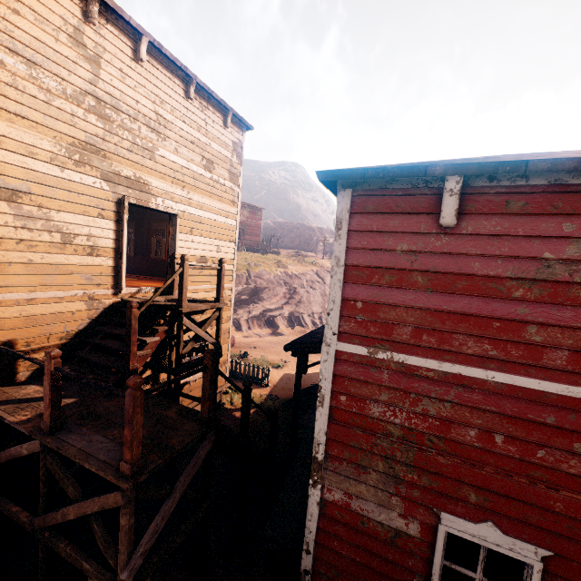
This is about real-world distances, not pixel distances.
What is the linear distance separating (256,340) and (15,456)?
18143 mm

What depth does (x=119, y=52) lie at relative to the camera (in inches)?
257

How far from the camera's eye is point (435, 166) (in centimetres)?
298

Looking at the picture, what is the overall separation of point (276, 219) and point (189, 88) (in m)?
62.9

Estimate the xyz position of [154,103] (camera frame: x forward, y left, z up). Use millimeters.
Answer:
(7480, 3495, 4804)

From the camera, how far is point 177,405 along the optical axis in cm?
513

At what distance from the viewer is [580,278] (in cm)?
276

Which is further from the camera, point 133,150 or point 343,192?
point 133,150

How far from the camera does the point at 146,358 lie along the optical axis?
19.4 ft

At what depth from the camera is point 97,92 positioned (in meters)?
6.20

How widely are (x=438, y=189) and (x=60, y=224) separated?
680 cm

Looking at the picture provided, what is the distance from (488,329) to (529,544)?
7.31 feet

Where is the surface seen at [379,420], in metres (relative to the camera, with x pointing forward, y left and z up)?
(3.58, -1.10, -1.61)

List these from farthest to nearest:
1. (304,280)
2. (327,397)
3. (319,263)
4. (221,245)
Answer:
(319,263) > (304,280) > (221,245) > (327,397)

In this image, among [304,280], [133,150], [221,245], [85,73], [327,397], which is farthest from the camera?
[304,280]

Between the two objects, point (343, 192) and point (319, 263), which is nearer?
point (343, 192)

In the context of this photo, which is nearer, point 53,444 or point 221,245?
point 53,444

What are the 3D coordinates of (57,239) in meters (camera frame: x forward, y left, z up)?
(5.82, 4.67, 1.03)

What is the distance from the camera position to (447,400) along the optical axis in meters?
3.26

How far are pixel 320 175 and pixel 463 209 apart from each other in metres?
1.63

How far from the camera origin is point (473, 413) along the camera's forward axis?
3170mm

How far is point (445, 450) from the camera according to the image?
3303 mm

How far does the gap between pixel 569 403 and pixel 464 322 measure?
1163 mm
